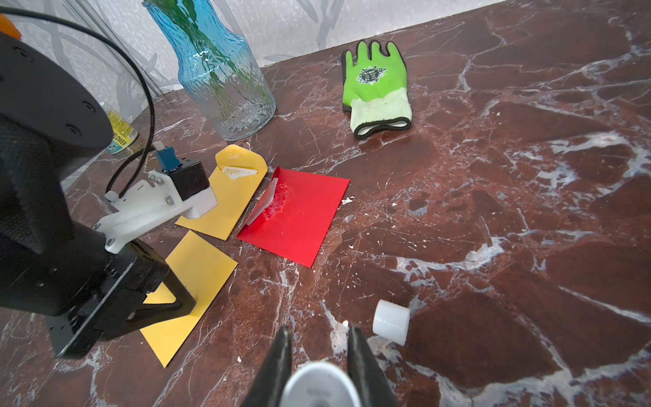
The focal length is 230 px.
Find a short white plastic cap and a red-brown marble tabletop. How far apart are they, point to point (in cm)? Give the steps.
Short white plastic cap: at (391, 322), depth: about 16.2 cm
Red-brown marble tabletop: at (493, 176), depth: about 22.2 cm
Gap across the image: about 15.7 cm
Depth gap = 22.2 - 16.2 = 6.0 cm
Distance = sqrt(gap across the image^2 + depth gap^2) = sqrt(15.7^2 + 6.0^2) = 16.8 cm
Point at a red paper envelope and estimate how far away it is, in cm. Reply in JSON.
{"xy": [299, 217], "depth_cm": 26.8}
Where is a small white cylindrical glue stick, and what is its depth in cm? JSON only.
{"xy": [319, 386], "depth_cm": 6.5}
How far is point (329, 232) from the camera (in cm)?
24.6
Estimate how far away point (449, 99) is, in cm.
30.0
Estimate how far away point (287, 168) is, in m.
0.330
